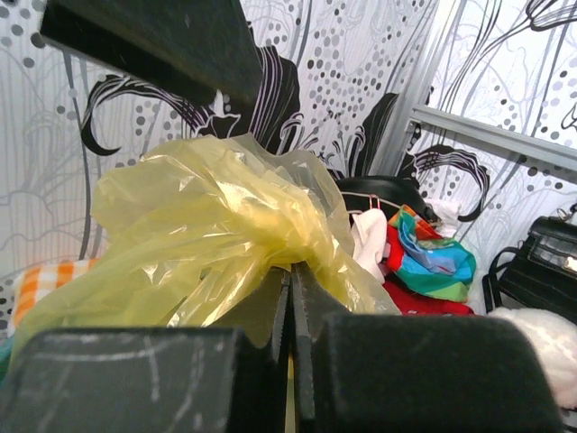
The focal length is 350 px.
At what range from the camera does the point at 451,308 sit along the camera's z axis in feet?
1.887

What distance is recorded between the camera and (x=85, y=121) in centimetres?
46.4

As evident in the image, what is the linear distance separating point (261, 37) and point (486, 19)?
42.6 cm

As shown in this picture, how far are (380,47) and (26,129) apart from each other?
591 mm

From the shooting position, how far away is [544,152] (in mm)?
555

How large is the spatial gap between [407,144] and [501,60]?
22.8 centimetres

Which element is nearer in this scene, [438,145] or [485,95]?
[485,95]

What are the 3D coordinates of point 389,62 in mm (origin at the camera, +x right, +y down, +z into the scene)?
(199, -316, 693)

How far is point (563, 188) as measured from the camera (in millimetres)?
554

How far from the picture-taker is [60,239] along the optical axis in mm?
516

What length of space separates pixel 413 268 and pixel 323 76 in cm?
37.0

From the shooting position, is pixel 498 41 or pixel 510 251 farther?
pixel 498 41

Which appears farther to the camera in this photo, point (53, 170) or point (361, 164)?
point (361, 164)

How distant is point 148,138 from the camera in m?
0.520

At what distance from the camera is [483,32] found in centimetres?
64.0

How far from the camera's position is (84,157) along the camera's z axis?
0.484 metres

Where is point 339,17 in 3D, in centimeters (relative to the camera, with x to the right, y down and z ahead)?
(8.4, -34.4, 58.6)
